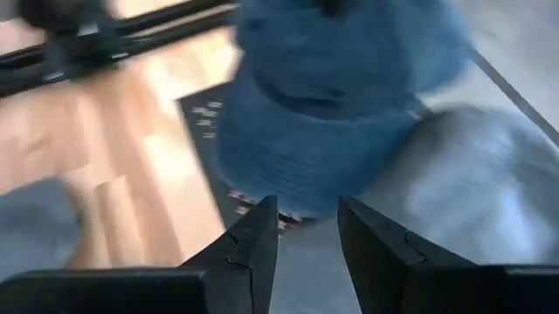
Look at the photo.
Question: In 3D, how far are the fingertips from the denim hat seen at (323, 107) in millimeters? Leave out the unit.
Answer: 109

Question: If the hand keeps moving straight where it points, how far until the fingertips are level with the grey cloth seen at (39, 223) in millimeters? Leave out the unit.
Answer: 193

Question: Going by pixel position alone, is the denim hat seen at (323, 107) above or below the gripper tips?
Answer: above

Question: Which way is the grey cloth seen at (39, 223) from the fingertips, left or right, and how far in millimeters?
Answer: left 308

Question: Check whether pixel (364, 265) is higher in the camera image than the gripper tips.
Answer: no

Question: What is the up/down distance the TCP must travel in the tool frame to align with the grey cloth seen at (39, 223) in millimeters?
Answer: down 139

